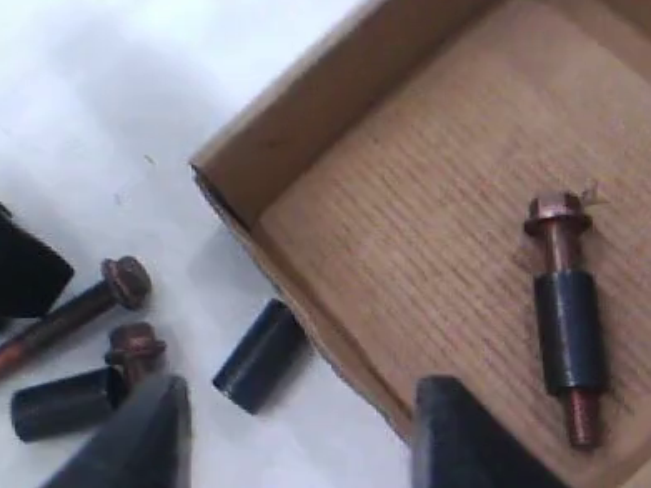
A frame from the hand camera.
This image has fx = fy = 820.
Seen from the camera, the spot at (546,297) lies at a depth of 25.1 cm.
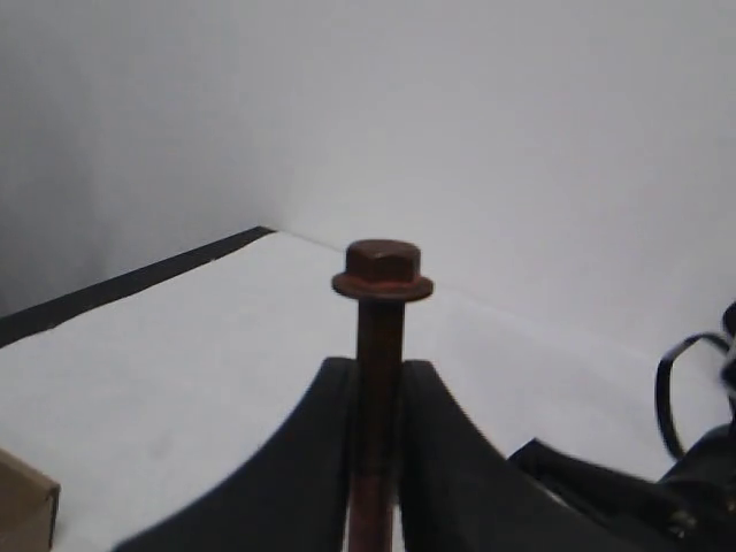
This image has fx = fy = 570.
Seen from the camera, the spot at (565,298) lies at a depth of 67.6 cm.
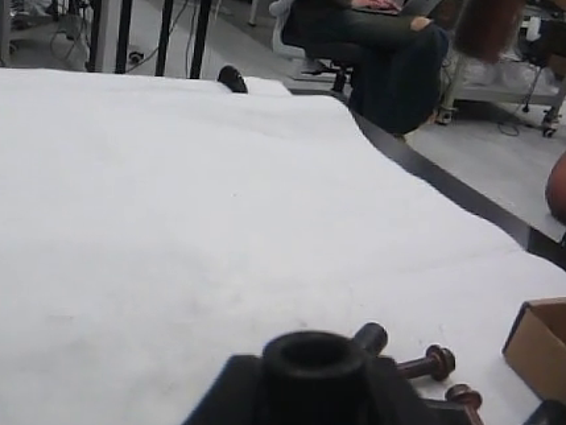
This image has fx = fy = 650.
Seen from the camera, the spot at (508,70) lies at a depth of 385.0 cm.
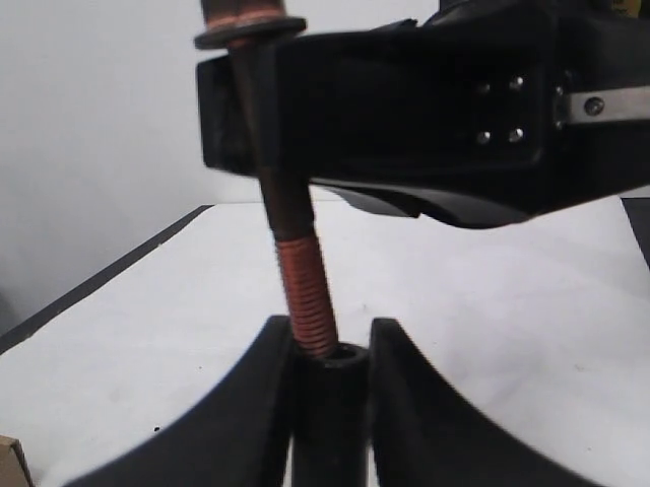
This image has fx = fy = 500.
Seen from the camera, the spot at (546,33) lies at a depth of 11.3 cm.
